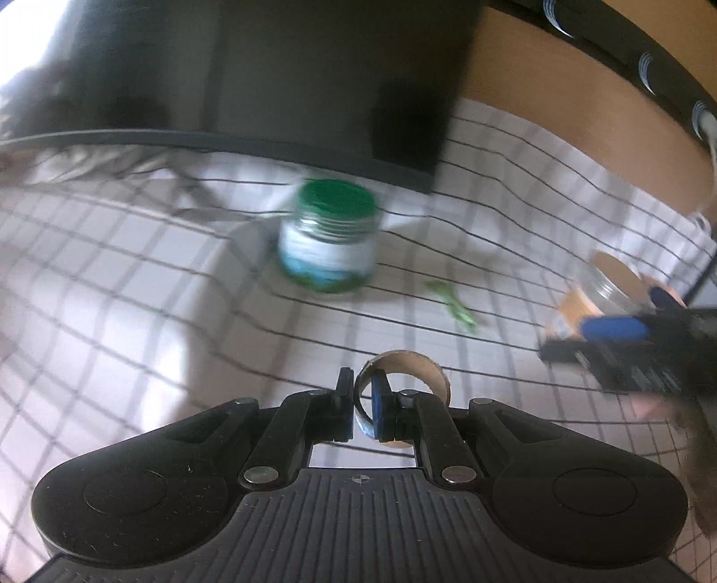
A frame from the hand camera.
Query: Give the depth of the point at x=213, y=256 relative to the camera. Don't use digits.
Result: Two hundred twenty-seven millimetres
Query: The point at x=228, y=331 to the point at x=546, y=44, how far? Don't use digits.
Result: Four hundred sixty-two millimetres
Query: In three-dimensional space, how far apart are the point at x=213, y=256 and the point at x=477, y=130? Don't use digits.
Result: Three hundred sixteen millimetres
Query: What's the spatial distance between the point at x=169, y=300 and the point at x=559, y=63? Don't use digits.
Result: Four hundred eighty-two millimetres
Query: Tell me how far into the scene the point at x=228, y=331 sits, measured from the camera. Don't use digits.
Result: Two hundred twenty-two millimetres
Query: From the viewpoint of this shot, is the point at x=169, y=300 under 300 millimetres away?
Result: Yes
